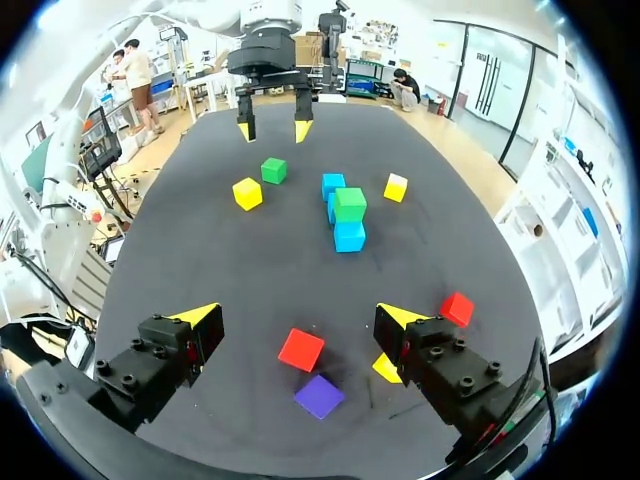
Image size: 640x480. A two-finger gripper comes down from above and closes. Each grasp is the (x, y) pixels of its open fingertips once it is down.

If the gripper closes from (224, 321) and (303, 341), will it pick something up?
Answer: No

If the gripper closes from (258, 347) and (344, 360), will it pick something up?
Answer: Yes

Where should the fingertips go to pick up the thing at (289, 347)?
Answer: [[276, 342], [327, 362]]

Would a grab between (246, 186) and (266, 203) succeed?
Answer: Yes

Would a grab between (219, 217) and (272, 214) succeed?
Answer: No

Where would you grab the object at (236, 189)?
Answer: [[233, 207], [263, 190]]

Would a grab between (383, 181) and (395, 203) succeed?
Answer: Yes

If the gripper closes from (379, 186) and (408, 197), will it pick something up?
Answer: Yes

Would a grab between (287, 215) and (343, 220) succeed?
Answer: No

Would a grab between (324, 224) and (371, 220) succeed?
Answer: Yes

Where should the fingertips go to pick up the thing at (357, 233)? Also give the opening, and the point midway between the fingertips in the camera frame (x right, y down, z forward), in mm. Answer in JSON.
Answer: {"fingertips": [[326, 222], [369, 221]], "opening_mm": 53, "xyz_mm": [50, -13, 247]}

